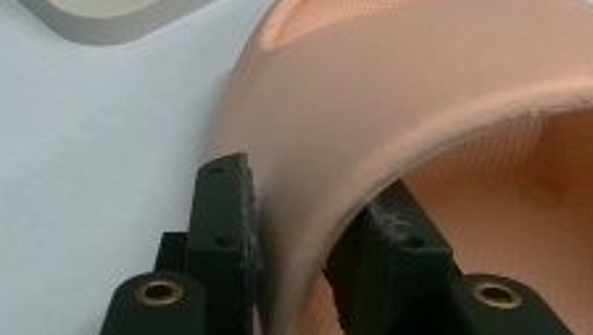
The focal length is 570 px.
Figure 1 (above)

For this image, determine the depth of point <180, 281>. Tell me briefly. The z-distance from the camera to point <180, 281> is 0.070 m.
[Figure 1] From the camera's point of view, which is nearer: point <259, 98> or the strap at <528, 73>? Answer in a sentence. Of point <259, 98> and the strap at <528, 73>, the shallower in depth is the strap at <528, 73>.
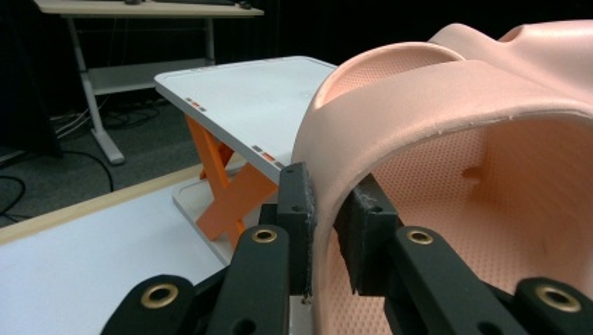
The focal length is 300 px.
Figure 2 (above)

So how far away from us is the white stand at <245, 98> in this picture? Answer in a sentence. The camera is separated from the white stand at <245, 98> by 0.304 m.
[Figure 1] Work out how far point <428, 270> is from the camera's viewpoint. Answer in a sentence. Seen from the camera, point <428, 270> lies at a depth of 0.072 m.
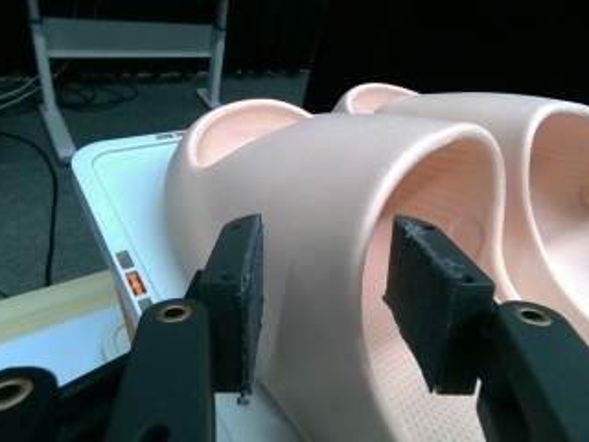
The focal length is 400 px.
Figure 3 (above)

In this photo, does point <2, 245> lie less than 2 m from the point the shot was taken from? Yes.
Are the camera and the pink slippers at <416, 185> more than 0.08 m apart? Yes.
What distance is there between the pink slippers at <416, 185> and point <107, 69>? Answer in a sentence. The pink slippers at <416, 185> and point <107, 69> sit about 2.218 m from each other.
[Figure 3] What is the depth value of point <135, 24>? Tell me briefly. The depth at point <135, 24> is 1.678 m.
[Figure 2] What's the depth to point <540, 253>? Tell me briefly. The depth of point <540, 253> is 0.136 m.
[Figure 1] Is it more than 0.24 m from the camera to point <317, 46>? No.
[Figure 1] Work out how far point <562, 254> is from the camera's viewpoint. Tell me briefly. Judging by eye, point <562, 254> is 0.145 m from the camera.
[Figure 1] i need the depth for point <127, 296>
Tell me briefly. Point <127, 296> sits 0.066 m from the camera.
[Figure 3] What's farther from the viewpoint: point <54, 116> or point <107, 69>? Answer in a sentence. Of point <54, 116> and point <107, 69>, the one with the larger depth is point <107, 69>.
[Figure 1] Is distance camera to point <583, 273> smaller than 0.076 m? No.
